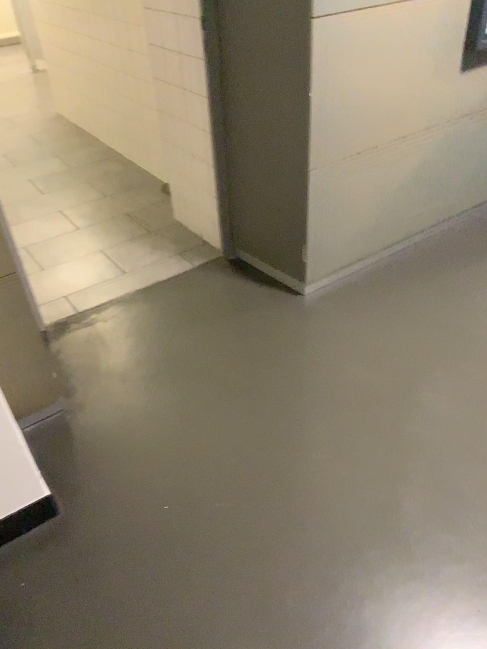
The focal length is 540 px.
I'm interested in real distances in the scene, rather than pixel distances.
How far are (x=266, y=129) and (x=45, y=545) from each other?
1.62 metres

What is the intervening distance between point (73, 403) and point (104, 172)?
2206 millimetres

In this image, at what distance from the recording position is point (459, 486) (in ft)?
5.19

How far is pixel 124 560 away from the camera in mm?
1453

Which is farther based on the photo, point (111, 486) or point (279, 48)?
point (279, 48)

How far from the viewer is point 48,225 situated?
3.07m

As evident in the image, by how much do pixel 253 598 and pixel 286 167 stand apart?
1494 mm

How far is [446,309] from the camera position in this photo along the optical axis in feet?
7.41

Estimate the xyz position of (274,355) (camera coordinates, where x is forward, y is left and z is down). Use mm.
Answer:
(2086, -122, 145)

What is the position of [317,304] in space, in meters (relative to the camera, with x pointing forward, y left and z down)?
(2.34, -0.32, -0.06)

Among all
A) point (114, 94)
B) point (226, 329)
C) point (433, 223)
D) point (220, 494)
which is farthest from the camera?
point (114, 94)

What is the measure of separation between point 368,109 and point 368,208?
0.44 metres

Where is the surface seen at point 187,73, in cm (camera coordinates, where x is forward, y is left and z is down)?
(233, 24, -105)

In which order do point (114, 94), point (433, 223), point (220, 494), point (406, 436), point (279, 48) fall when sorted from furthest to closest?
1. point (114, 94)
2. point (433, 223)
3. point (279, 48)
4. point (406, 436)
5. point (220, 494)

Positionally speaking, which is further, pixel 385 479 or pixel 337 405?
pixel 337 405

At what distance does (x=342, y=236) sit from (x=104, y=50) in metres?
2.20

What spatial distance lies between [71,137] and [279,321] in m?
2.97

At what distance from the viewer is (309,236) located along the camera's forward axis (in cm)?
221

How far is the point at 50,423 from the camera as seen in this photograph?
1.85 meters

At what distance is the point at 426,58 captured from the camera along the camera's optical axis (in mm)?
2109

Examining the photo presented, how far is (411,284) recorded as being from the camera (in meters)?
2.42

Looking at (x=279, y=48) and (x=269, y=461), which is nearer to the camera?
(x=269, y=461)

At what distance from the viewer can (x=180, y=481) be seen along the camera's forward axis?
1.64 metres
